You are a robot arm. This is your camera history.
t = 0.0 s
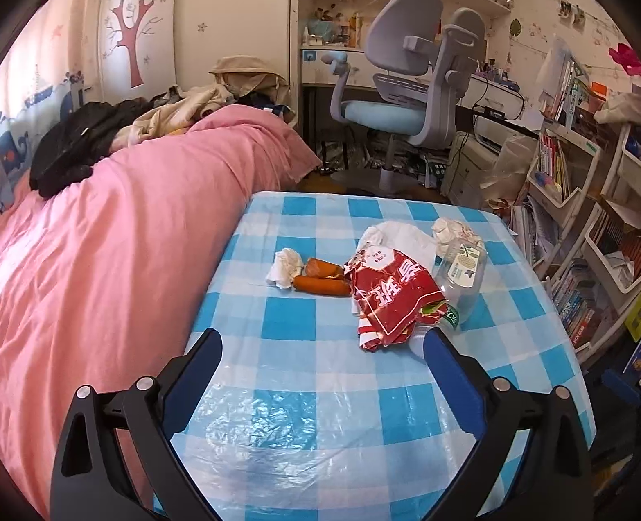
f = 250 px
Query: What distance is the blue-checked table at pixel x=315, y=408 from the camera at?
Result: 19.1 cm
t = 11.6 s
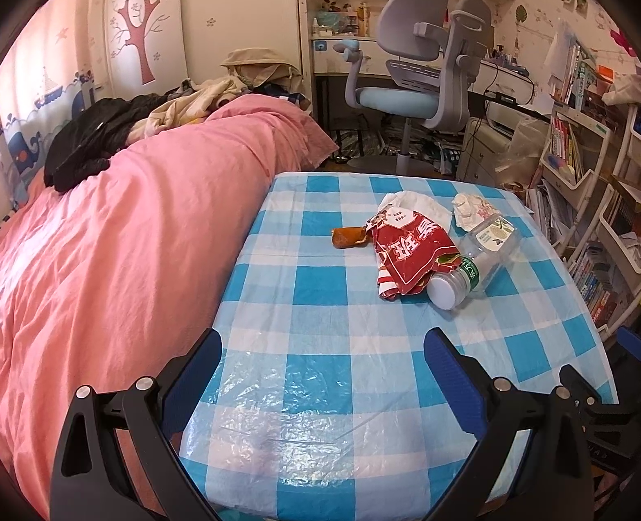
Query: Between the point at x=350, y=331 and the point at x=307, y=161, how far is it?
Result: 53.9 cm
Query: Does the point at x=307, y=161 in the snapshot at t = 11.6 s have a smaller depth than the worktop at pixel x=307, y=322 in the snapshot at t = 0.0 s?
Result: no
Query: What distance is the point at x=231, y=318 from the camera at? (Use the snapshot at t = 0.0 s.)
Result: 25.4 cm
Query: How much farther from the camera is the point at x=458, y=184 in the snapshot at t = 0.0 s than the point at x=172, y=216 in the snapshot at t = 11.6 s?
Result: 87.0 cm
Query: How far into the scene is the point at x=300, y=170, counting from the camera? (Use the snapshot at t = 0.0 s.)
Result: 74.8 cm
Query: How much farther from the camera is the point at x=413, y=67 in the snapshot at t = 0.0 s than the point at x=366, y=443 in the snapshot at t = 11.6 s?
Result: 36.1 cm
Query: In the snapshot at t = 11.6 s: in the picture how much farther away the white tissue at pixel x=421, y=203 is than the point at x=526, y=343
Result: 15.7 cm
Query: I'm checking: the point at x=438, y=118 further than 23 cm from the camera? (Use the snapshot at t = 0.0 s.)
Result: yes
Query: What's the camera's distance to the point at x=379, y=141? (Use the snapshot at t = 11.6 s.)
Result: 141.7 cm
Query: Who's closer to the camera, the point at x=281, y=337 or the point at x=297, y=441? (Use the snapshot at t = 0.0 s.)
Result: the point at x=297, y=441
